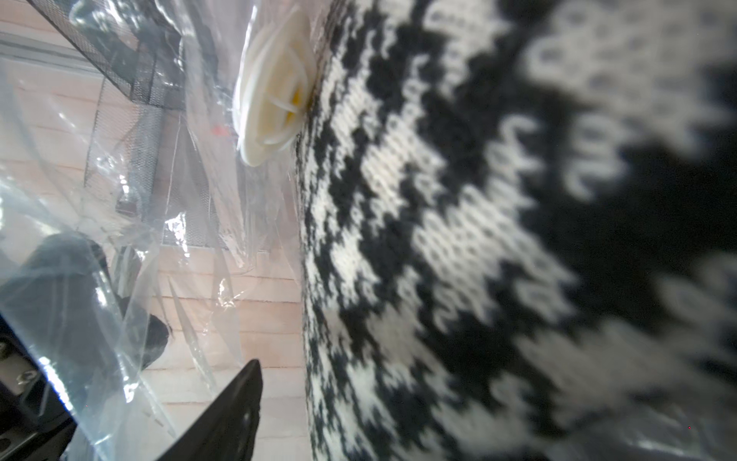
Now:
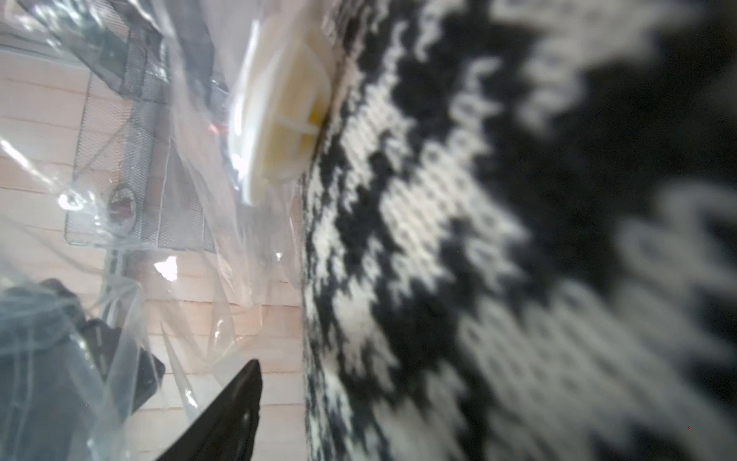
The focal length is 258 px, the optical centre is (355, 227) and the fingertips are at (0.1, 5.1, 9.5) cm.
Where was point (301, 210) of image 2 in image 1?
[299, 194]
